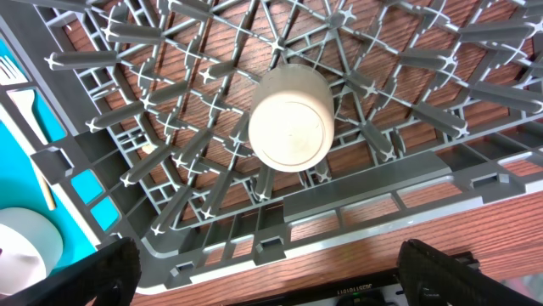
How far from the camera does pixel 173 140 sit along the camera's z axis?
315mm

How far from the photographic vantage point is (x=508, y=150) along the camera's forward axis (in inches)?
9.56

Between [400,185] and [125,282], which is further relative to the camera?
[400,185]

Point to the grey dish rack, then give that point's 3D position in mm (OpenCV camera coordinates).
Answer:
(407, 170), at (134, 18, 266)

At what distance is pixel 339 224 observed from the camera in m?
0.241

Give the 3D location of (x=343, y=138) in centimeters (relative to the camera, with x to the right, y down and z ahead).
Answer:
(7.7, -1.3, 28.8)

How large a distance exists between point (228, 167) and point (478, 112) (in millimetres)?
271

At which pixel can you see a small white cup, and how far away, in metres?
[289,119], 0.175 metres

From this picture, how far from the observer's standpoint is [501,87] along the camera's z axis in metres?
0.226

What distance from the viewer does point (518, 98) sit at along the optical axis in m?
0.200

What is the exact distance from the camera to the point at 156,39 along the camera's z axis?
0.253 metres

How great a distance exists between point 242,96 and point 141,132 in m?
0.118

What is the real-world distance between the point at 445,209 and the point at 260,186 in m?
0.144

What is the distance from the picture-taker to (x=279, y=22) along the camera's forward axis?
0.257m

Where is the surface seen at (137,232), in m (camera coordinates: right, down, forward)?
(-0.143, 0.088, 0.298)

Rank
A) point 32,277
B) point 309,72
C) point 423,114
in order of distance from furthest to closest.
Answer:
point 32,277 → point 423,114 → point 309,72

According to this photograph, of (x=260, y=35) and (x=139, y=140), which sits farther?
(x=139, y=140)

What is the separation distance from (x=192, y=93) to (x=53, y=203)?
24.7 cm

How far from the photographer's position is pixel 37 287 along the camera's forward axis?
6.1 cm
